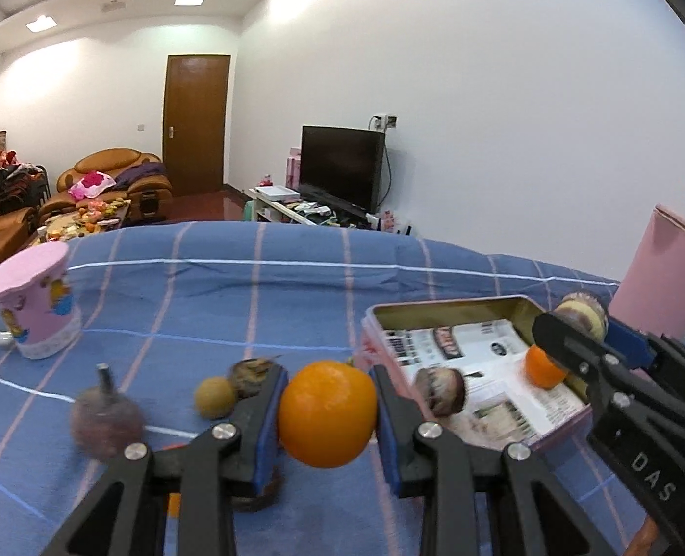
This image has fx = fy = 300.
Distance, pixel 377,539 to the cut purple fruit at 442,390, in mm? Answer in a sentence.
The distance is about 102 millimeters.
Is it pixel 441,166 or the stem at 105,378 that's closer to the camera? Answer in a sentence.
The stem at 105,378 is in front.
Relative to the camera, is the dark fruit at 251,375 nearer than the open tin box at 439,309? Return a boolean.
True
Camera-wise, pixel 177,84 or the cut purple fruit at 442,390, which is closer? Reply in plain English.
The cut purple fruit at 442,390, by the look of it.
